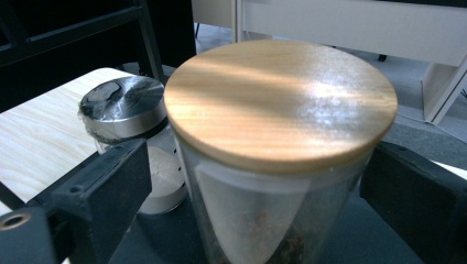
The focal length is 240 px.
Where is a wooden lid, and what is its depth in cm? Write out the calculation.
Position in the image: (281, 106)
Endpoints: (166, 107), (395, 107)
Apparent size = 395 - 166 = 229 px
Actual size ≈ 5.9 cm
Distance from the camera = focal length * actual size / apparent size = 240 * 5.9 / 229 = 6.2 cm
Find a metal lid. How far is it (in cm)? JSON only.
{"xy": [122, 108], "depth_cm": 14.9}
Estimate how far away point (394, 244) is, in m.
0.188
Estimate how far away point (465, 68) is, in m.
1.092
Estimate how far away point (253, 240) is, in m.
0.072
